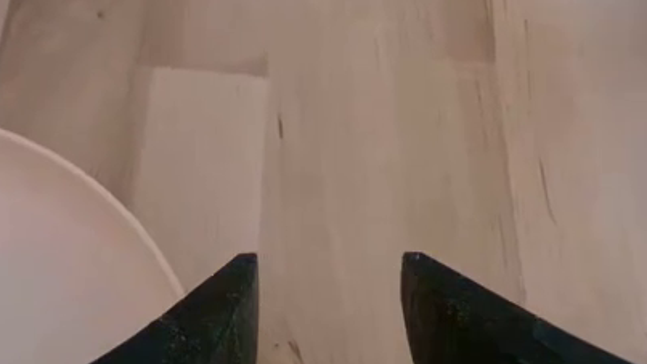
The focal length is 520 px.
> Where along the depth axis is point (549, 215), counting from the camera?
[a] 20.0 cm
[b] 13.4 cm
[a] 20.0 cm
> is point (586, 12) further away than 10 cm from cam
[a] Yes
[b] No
[a] Yes
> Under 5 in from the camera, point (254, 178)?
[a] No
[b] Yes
[a] No
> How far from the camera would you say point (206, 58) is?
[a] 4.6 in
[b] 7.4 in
[b] 7.4 in
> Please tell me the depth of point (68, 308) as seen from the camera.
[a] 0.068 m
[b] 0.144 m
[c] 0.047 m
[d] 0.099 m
[b] 0.144 m
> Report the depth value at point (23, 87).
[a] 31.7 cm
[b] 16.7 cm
[b] 16.7 cm
